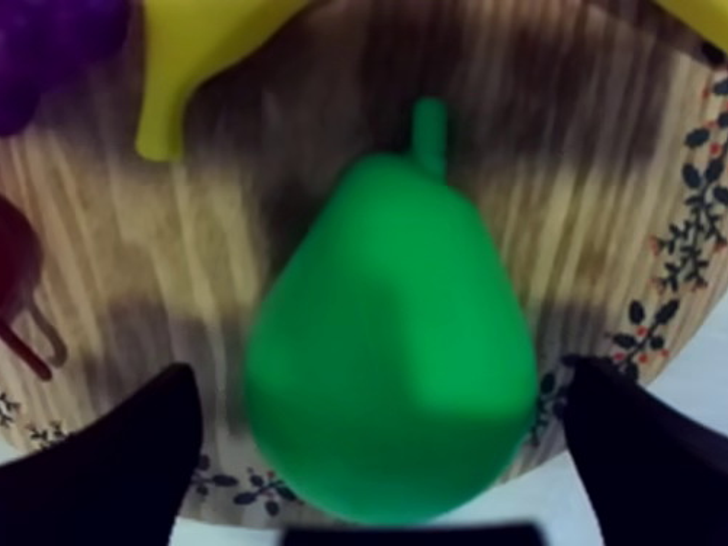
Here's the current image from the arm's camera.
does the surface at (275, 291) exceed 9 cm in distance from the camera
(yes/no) yes
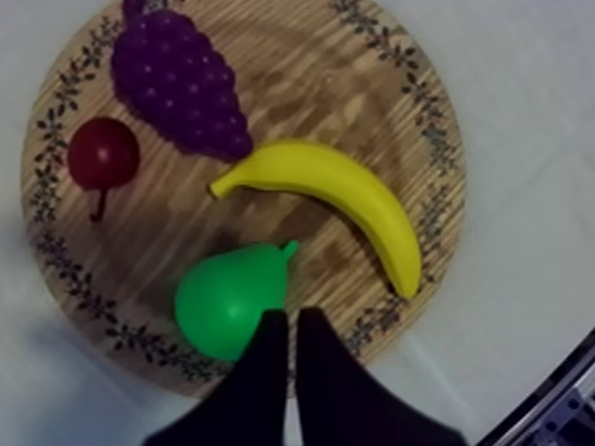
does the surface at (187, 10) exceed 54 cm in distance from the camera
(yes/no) no
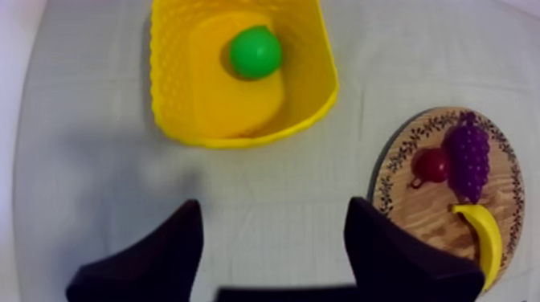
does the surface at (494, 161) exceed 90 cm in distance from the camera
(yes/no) no
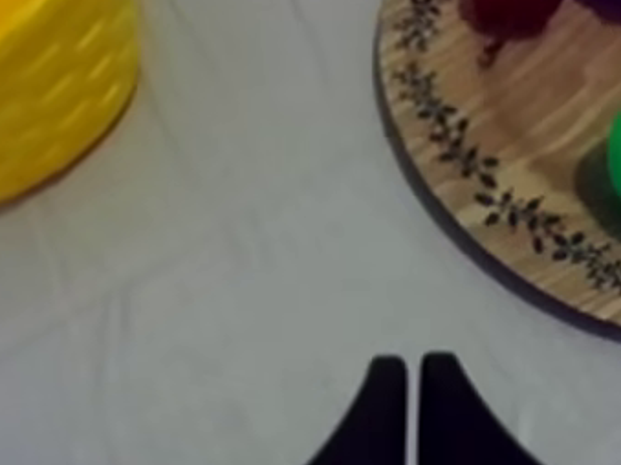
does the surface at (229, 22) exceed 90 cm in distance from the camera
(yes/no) no
